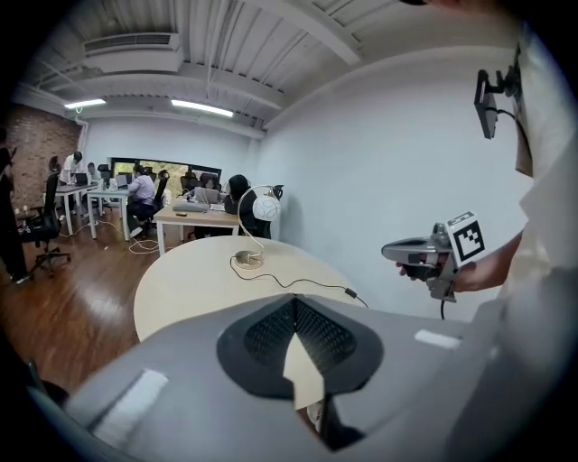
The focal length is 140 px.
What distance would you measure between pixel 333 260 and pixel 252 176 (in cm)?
300.9

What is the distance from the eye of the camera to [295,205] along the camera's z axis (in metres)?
1.748

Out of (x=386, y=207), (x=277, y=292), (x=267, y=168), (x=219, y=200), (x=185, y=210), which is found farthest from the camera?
(x=267, y=168)

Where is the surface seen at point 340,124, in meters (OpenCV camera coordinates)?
(0.509, -1.079, 1.153)

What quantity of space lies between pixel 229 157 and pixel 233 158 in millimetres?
101

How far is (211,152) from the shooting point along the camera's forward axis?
3.031 m

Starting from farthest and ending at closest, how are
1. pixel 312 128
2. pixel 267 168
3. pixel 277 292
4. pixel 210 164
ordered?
pixel 210 164 > pixel 267 168 > pixel 312 128 > pixel 277 292

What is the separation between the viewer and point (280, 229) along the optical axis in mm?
2034

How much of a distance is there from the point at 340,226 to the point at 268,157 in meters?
2.217

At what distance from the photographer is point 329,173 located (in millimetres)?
1295

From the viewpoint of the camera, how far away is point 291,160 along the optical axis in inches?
74.15

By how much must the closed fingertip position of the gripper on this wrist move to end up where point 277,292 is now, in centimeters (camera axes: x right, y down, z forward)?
(-6.2, 20.0, 40.1)

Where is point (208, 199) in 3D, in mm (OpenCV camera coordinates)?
(-1081, -381, 1601)

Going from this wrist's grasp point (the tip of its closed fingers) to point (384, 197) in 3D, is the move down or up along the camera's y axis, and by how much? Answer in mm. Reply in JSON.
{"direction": "up", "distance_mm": 282}

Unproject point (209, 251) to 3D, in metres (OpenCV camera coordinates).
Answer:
(-0.428, 0.118, 0.653)

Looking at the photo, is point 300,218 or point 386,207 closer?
point 386,207

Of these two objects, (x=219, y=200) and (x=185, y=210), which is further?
(x=219, y=200)

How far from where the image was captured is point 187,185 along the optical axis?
110.90 inches

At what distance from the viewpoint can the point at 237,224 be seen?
1239 millimetres

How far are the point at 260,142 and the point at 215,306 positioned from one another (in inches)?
149.64

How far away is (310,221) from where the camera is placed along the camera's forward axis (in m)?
1.505

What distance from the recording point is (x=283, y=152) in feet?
6.938

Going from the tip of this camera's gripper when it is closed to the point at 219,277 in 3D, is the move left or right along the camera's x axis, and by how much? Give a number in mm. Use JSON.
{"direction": "left", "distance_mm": 299}

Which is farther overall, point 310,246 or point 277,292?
point 310,246

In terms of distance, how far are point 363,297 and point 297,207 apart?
3.985 ft

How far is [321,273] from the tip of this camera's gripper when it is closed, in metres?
0.669

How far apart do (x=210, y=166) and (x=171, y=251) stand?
3.533 metres
